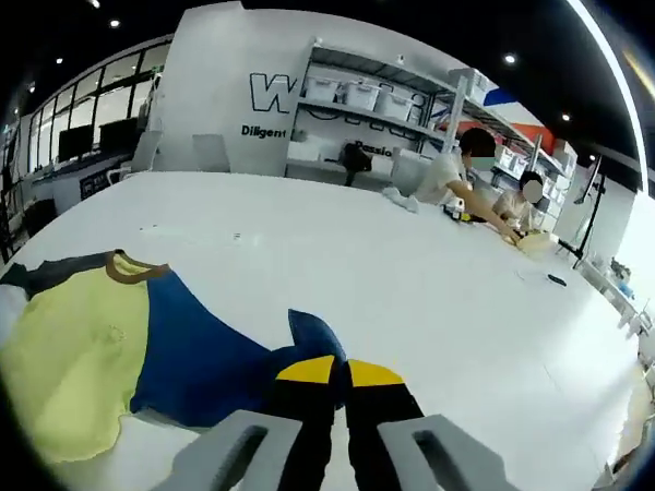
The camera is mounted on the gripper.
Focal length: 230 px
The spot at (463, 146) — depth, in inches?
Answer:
Roughly 46 inches.
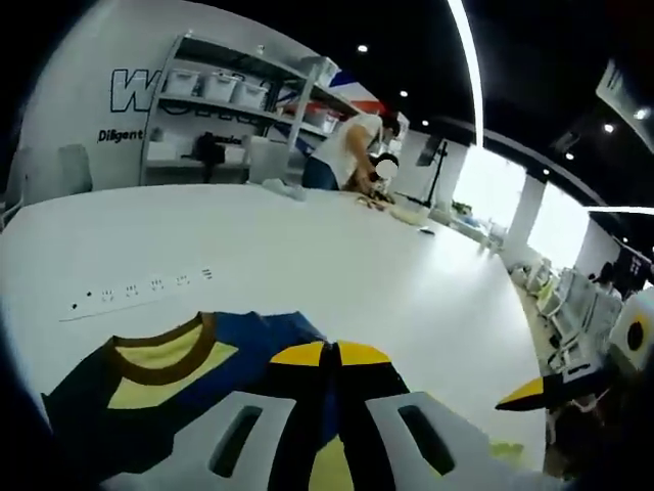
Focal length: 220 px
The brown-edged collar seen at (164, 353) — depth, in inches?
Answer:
Roughly 6 inches.
